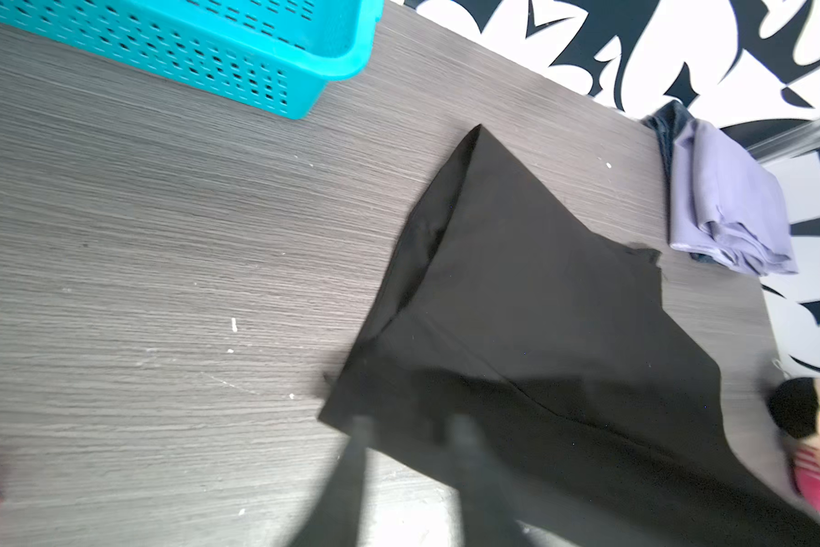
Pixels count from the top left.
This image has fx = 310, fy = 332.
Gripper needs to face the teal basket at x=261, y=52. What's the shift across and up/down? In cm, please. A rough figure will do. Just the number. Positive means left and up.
(8, 11)
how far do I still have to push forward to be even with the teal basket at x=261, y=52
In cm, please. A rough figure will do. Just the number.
15
